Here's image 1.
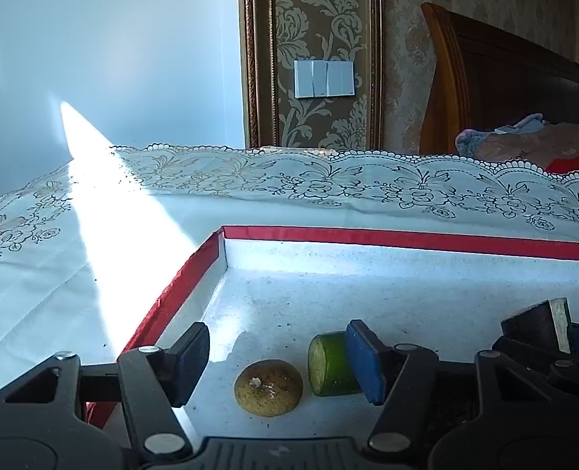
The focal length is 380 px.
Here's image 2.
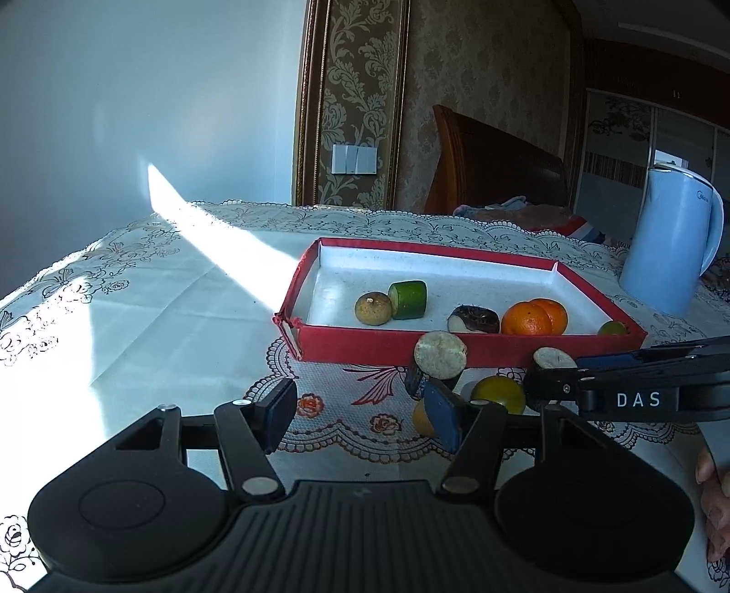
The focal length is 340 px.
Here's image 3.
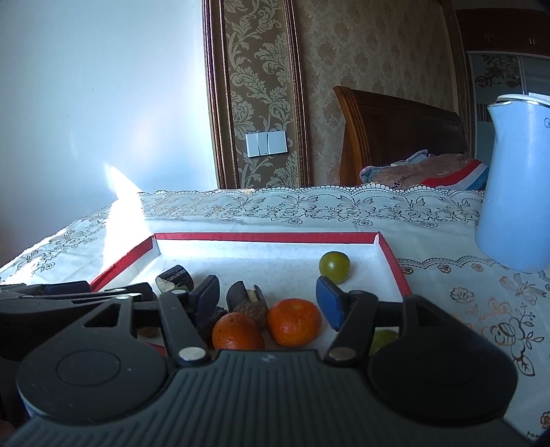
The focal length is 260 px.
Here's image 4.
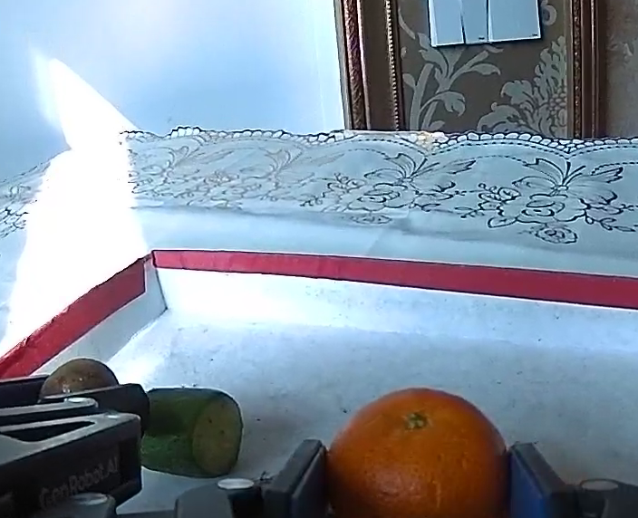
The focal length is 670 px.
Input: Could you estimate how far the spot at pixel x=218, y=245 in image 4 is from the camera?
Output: 17.0 inches
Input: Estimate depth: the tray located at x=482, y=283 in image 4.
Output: 11.2 inches
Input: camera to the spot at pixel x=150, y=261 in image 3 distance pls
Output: 13.1 inches
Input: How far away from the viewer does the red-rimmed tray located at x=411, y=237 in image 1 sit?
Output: 10.4 inches
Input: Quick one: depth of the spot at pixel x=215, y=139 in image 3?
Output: 33.6 inches
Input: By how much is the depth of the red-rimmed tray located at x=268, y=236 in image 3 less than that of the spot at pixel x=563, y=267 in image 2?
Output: 2.3 inches
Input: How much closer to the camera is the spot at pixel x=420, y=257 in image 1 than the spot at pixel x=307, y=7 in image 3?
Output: 25.7 inches
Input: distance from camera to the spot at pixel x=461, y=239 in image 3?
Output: 12.3 inches
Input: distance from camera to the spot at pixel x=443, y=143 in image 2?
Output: 47.7 inches
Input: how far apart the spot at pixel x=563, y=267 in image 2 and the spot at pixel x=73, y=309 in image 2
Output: 22.2 inches
